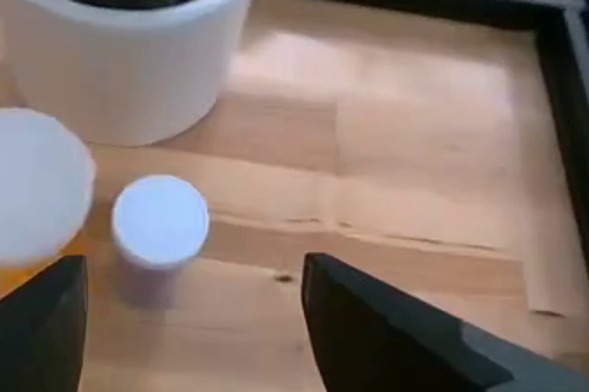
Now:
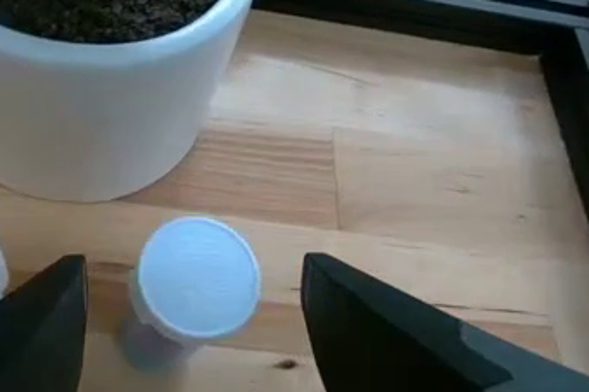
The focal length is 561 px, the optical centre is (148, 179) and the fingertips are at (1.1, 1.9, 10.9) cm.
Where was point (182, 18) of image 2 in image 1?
out of view
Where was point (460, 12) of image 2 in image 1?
out of view
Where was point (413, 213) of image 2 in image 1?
[404, 164]
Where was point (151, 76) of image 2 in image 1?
[170, 39]
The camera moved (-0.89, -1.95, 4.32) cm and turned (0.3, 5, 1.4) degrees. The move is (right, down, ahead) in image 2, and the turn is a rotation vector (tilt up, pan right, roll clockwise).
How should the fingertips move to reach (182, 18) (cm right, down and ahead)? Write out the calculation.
In image 1: out of view, so can't triangulate
Depth ≈ 14.6 cm
Right of the camera = (x - centre x) * depth / focal length = (182 - 148) * 14.6 / 561 = 0.9 cm
Down from the camera = (y - centre y) * depth / focal length = (18 - 179) * 14.6 / 561 = -4.2 cm
From the fingertips = (right, down, depth) - fingertips = (0.9, -4.2, 14.6) - (1.1, 1.9, 10.9) = (-0.2, -6.1, 3.7) cm
Would closing now pinch that exact spot? no
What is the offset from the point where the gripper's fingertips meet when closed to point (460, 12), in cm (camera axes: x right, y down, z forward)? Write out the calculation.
In image 1: out of view, so can't triangulate
Depth ≈ 23.5 cm
Right of the camera ≈ 13.2 cm
Down from the camera ≈ -7.1 cm
From the fingertips = (right, down, depth) - fingertips = (13.2, -7.1, 23.5) - (1.1, 1.9, 10.9) = (12.1, -9.0, 12.6) cm
Would closing now pinch that exact spot? no
